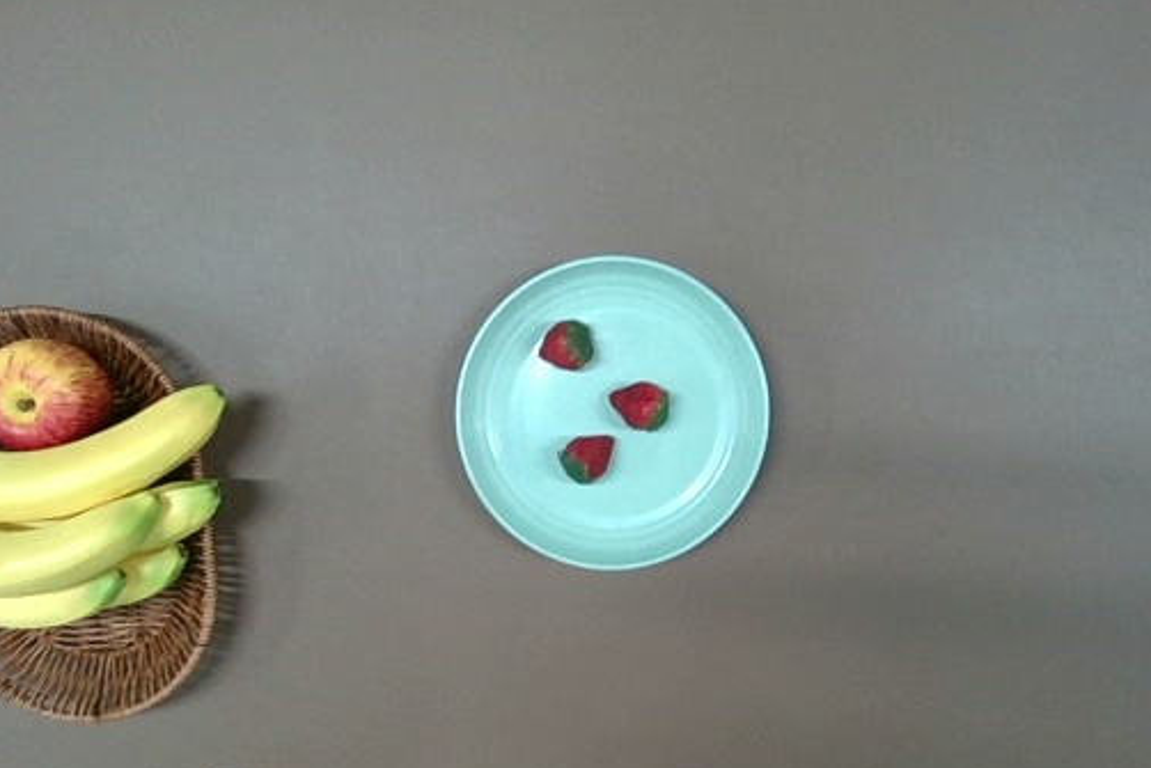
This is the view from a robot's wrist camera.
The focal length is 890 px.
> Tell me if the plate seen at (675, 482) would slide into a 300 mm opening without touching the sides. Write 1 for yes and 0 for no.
1
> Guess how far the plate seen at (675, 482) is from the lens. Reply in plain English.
The plate seen at (675, 482) sits about 585 mm away.
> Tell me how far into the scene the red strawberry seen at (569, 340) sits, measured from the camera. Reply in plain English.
It's 548 mm away.
